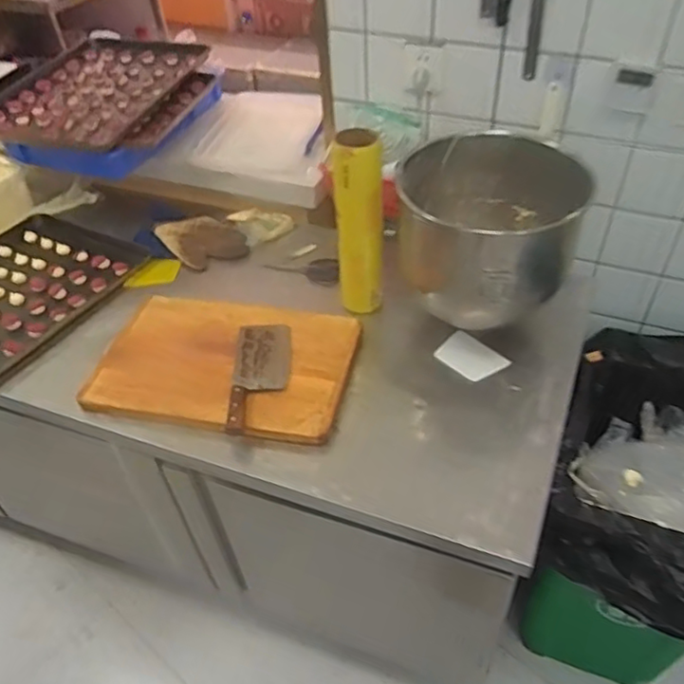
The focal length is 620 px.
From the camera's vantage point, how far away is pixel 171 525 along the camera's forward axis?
167.9 centimetres

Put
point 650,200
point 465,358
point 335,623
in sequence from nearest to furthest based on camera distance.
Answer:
point 465,358 < point 650,200 < point 335,623

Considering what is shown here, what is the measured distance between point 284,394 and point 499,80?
79.3cm

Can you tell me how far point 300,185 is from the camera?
1.61 metres

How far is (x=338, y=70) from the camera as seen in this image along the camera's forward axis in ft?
4.82

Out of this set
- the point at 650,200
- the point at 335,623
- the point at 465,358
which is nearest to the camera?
the point at 465,358

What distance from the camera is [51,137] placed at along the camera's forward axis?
1.52m

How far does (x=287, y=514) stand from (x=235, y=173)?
90.0 cm

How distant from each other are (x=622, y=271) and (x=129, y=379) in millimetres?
1150

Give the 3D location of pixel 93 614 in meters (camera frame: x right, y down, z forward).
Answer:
(-0.672, 0.744, 1.645)

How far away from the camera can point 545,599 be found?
4.850ft

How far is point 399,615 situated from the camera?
1496mm

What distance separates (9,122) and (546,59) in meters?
1.24

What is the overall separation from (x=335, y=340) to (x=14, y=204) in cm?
99.4

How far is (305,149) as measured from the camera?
1.64 meters

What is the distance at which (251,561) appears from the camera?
5.249 feet

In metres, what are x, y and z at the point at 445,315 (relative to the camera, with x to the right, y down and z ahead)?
(0.213, -0.048, 1.266)

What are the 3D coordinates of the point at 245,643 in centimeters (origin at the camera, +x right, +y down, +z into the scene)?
(-25.0, 78.9, 155.4)

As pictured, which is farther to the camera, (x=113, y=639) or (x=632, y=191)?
(x=113, y=639)

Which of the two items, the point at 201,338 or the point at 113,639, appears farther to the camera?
the point at 113,639

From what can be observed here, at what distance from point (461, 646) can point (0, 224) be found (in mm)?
1550

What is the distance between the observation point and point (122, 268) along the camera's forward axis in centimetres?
147.8
